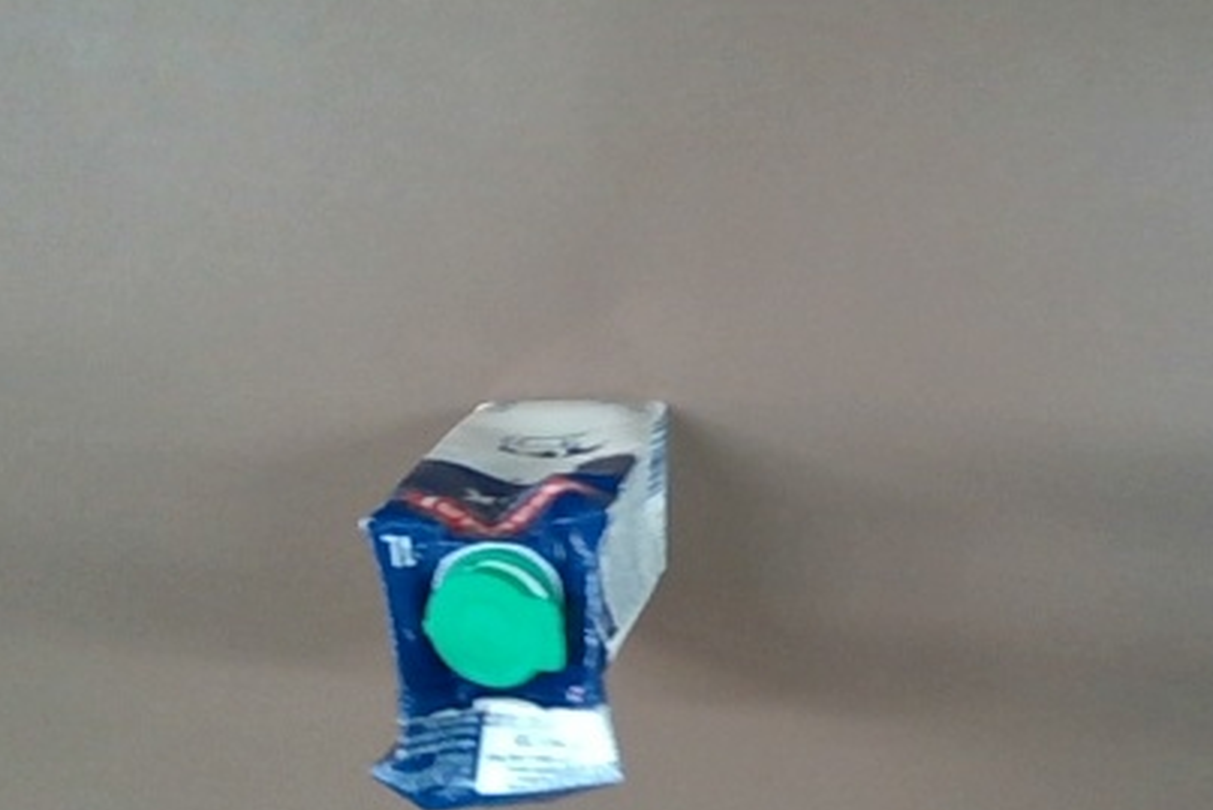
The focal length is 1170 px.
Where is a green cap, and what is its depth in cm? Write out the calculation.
Position in the image: (492, 621)
Edges: (486, 546), (499, 687)
Span in the image = √((499 − 486)² + (687 − 546)²) = 142 px
Physical span ≈ 3.5 cm
Depth = focal length × physical span / span in the image = 1170 × 3.5 / 142 = 28.8 cm
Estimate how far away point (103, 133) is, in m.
0.443
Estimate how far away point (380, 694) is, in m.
0.488
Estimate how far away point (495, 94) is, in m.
0.438
